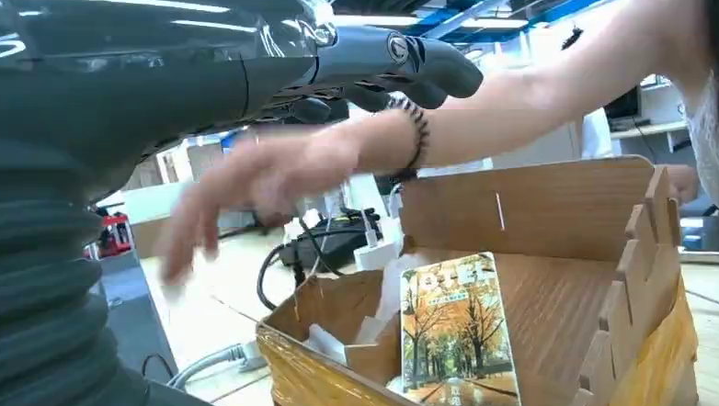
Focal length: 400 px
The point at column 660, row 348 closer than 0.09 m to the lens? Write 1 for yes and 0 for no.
0

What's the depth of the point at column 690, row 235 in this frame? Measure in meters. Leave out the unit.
0.418

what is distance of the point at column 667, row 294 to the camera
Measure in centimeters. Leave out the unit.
18.3

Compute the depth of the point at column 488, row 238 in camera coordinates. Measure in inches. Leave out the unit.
11.2

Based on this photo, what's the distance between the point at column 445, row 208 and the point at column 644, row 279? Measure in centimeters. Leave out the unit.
15.5

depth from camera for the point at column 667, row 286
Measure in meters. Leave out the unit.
0.184

